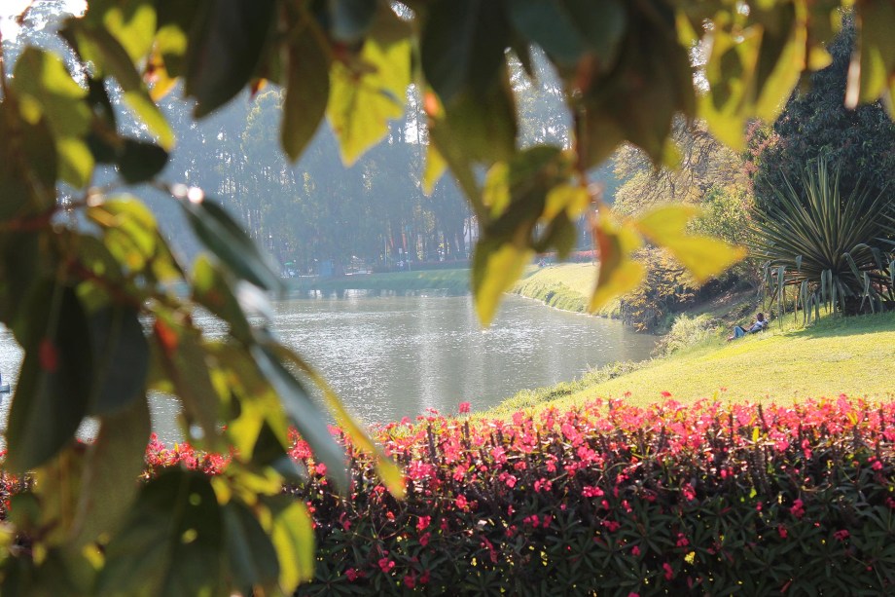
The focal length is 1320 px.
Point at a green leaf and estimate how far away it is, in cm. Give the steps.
Position in the image: (51, 380)
Edges: (33, 467), (66, 286)
Apparent size = sqrt((66 - 33)^2 + (467 - 286)^2) = 184 px
True size: about 9.1 cm
Distance from the camera = focal length * true size / apparent size = 1320 * 9.1 / 184 = 65.3 cm
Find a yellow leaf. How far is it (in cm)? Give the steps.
Position in the image: (368, 96)
Edges: (341, 159), (395, 42)
Apparent size = sqrt((395 - 341)^2 + (159 - 42)^2) = 129 px
True size: about 6.5 cm
Distance from the camera = focal length * true size / apparent size = 1320 * 6.5 / 129 = 66.5 cm
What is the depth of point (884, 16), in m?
0.67
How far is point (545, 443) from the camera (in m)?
0.85
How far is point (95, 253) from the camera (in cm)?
65.6
